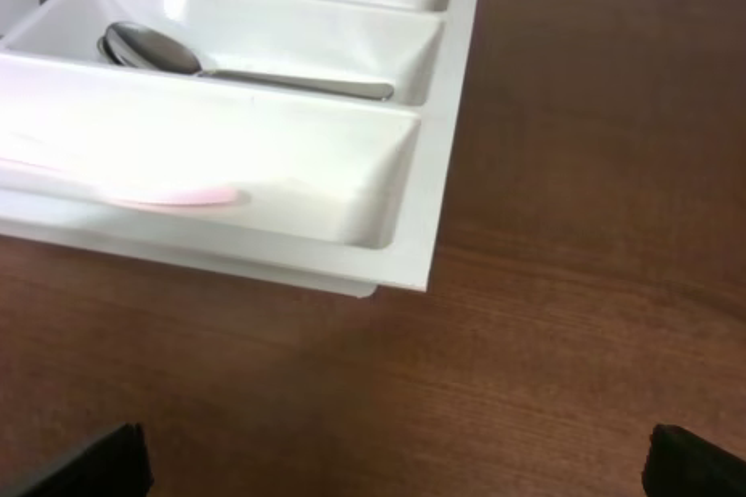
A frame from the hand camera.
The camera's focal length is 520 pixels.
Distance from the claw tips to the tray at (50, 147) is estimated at 307 mm.
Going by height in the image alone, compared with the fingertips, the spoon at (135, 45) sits higher.
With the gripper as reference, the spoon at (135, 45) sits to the left.
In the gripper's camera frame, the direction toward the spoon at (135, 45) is up.
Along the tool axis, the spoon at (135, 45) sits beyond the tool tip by 284 mm.
